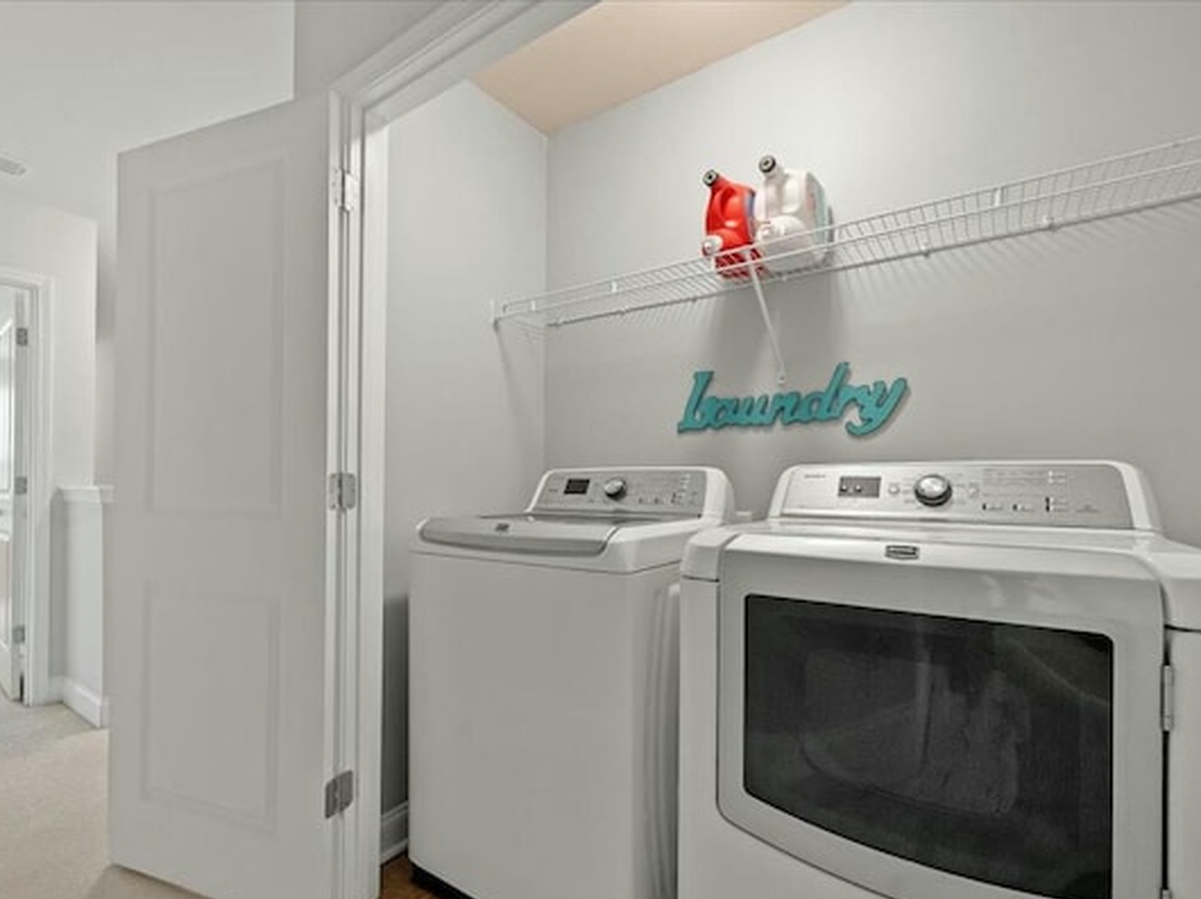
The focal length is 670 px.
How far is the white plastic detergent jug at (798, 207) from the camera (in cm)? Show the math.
Opposite edges: (772, 155), (778, 274)
True size ~ 30.6 cm
Size in the image = sqrt((778 - 772)**2 + (274 - 155)**2) = 119 px
Depth = focal length * true size / size in the image = 670 * 30.6 / 119 = 172.3 cm
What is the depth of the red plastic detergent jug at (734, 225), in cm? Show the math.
Opposite edges: (724, 175), (723, 278)
True size ~ 27.2 cm
Size in the image = sqrt((724 - 723)**2 + (278 - 175)**2) = 103 px
Depth = focal length * true size / size in the image = 670 * 27.2 / 103 = 176.9 cm
